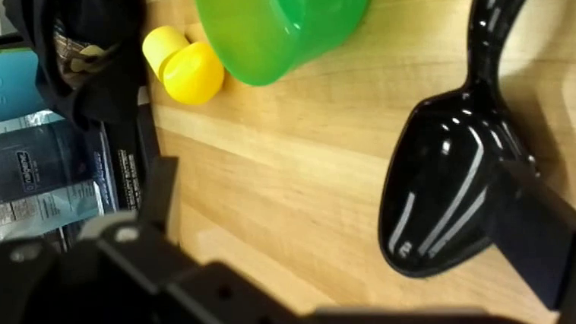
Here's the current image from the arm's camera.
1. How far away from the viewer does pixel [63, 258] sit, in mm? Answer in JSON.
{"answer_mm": 109}
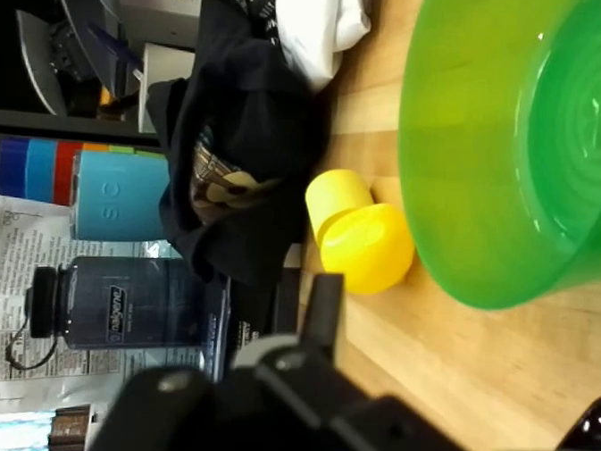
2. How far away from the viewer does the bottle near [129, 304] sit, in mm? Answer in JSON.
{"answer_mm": 633}
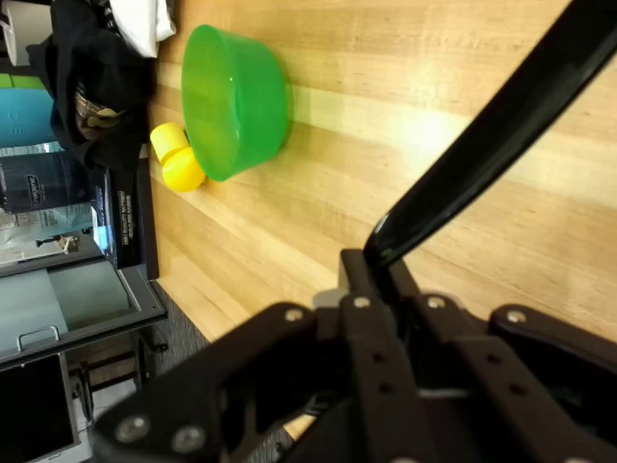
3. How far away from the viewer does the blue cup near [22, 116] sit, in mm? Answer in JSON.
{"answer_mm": 655}
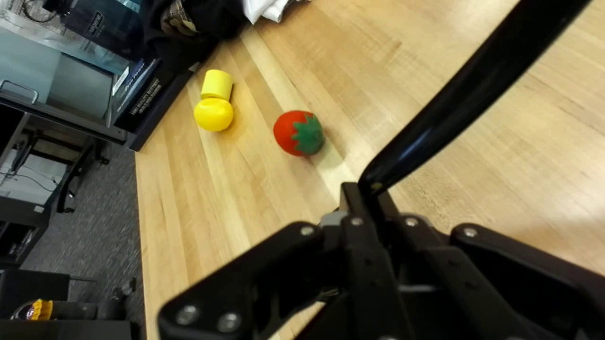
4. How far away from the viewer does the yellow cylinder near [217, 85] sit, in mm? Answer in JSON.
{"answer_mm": 455}
